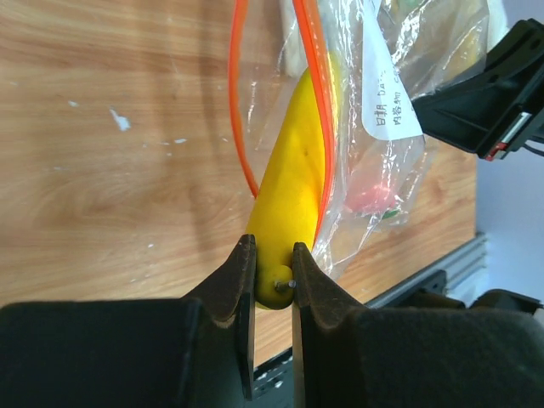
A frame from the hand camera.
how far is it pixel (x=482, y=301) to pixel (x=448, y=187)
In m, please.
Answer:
0.204 m.
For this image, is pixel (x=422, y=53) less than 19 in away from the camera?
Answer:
Yes.
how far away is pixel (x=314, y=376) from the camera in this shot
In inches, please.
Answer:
2.4 in.
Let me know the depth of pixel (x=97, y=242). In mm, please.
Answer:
214 mm.
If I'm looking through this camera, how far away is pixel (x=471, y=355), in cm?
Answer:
3.1 cm.
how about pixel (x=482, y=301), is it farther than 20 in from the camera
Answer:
No.
